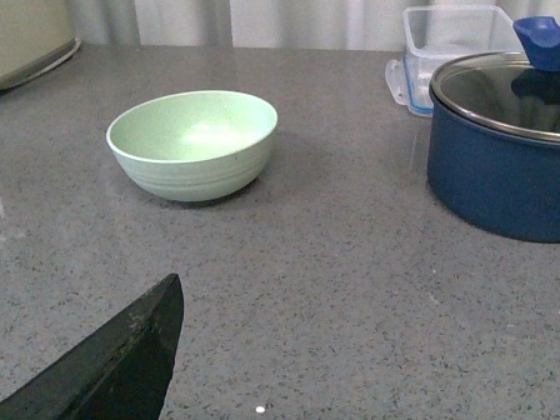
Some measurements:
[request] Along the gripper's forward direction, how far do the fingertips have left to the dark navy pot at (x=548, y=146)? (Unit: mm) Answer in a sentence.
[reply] The remaining forward travel before the fingers are even with the dark navy pot at (x=548, y=146) is 205 mm.
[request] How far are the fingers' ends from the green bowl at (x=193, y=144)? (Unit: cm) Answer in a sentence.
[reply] The separation between the fingertips and the green bowl at (x=193, y=144) measures 38.2 cm.
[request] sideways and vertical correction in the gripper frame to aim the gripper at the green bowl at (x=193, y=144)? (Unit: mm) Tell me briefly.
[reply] Move 140 mm left and 132 mm down.
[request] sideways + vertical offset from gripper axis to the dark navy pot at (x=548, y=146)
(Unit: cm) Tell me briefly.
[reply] Move the gripper 12.5 cm right and 7.1 cm down.
